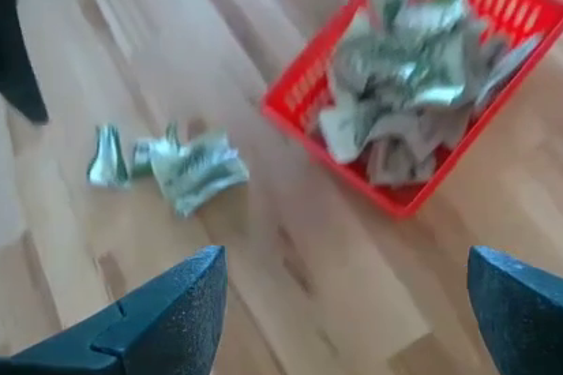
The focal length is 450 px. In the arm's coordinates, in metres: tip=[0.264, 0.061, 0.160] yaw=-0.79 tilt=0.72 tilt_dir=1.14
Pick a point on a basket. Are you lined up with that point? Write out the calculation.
Basket: at (304, 117)
Where the gripper would land, going straight down: (416, 302)
Gap right in the image ≈ -0.063 m
Gap up in the image ≈ 0.119 m
Image right, in the arm's axes = (cos(yaw), sin(yaw)) = (cos(-0.79), sin(-0.79)) = (0.704, -0.710)
Image up, in the arm's axes = (-sin(yaw), cos(yaw)) = (0.710, 0.704)
Move = gap right * image right + gap up * image up = -0.063 * (0.704, -0.710) + 0.119 * (0.710, 0.704) = (0.040, 0.129) m
Goal = tip + move = (0.264, 0.061) + (0.040, 0.129) = (0.304, 0.190) m
Distance to move = sqrt(0.040^2 + 0.129^2) = 0.135 m
Lined up (within 0.02 m)? 0.135 >= 0.02, so no
